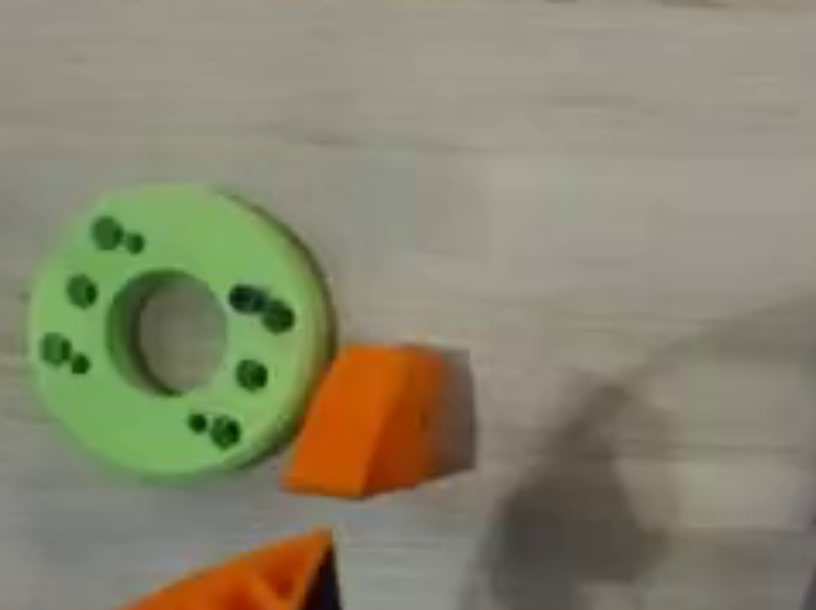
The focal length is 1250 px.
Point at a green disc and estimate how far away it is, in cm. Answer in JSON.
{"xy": [162, 234], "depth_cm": 37.2}
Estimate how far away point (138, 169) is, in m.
0.392
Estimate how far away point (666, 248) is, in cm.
38.3
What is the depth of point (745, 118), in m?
0.380
